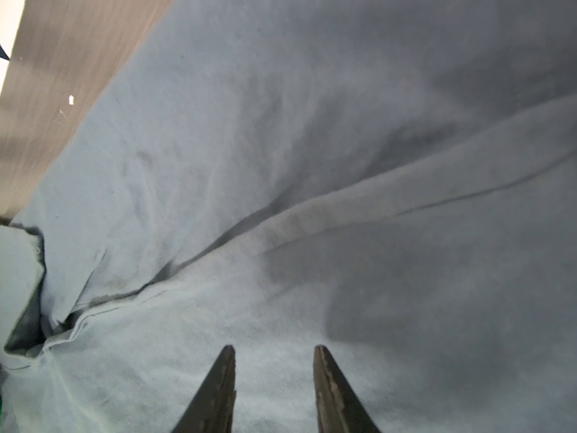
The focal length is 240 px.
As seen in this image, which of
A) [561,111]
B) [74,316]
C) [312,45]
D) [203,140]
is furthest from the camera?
[74,316]

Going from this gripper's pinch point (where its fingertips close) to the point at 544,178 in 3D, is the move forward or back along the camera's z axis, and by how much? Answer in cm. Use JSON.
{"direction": "back", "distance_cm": 1.9}

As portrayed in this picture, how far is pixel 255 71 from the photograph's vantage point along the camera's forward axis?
4.34 inches

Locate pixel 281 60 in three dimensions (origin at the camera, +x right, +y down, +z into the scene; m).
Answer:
(-0.003, -0.063, 0.105)

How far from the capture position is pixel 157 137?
5.59 inches

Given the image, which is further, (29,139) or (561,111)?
(29,139)

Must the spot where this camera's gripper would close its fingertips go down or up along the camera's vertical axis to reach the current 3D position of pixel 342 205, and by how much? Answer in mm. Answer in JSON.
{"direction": "up", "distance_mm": 55}

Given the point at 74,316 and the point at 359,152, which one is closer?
the point at 359,152

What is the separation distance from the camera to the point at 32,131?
0.220 meters

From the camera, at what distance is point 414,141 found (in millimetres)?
87

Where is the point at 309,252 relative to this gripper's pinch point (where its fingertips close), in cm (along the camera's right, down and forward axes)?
(1.5, -3.6, 1.5)

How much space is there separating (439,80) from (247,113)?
76 mm

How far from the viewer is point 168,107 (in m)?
0.136

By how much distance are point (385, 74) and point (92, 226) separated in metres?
0.217

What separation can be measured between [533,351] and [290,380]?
0.093 metres

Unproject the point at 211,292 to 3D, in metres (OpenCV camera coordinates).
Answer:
(-0.044, 0.040, 0.134)

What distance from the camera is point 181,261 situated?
0.141 m

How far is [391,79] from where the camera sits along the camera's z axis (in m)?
0.088

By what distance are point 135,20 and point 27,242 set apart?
24.2 centimetres

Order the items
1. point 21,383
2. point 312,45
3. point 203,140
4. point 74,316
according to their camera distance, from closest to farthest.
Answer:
1. point 312,45
2. point 203,140
3. point 74,316
4. point 21,383

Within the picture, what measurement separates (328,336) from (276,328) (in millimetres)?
27

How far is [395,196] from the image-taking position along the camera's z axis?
0.091 metres

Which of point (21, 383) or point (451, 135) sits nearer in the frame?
point (451, 135)

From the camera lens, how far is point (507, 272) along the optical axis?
0.080 m

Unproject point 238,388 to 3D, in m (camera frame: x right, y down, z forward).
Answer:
(-0.028, 0.090, 0.133)

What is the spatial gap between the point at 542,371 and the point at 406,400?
0.043m

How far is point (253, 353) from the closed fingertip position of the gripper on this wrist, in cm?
3.9
